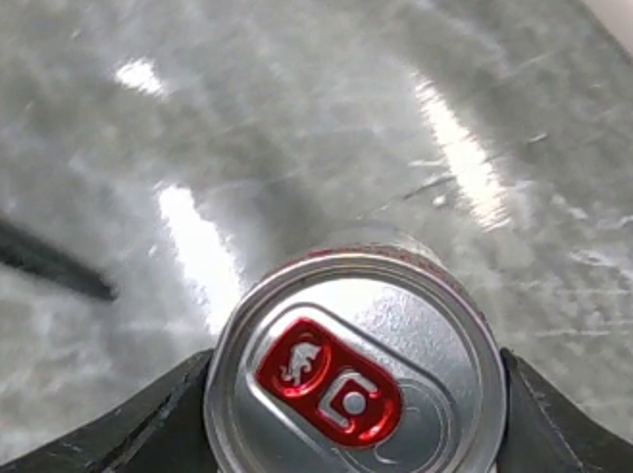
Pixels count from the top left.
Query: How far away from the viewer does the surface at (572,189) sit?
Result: 13.9 inches
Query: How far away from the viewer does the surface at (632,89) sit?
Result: 14.0 inches
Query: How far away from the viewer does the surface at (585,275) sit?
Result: 13.7 inches
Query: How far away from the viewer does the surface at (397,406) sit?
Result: 4.9 inches
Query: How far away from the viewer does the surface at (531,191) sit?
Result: 14.1 inches
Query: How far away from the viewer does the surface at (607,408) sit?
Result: 13.3 inches
